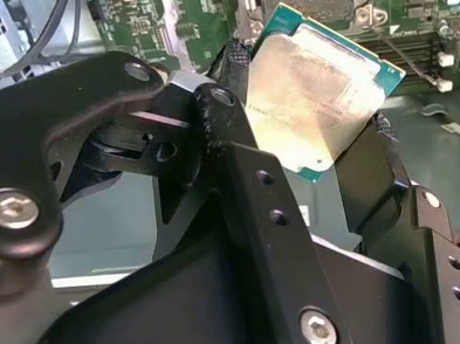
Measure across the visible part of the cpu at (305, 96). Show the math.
Real span ≈ 4.2 cm
Opposite edges: (249, 64), (362, 129)
Apparent span = √((362 − 249)² + (129 − 64)²) = 130 px
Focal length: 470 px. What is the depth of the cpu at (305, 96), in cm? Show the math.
Depth = focal length × real span ÷ apparent span = 470 × 4.2 ÷ 130 = 15.2 cm
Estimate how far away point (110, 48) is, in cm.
32.3
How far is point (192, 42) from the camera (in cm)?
31.9
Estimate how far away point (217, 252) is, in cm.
7.5
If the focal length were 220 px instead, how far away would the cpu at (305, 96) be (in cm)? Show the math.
Depth = focal length × real span ÷ apparent span = 220 × 4.2 ÷ 130 = 7.1 cm
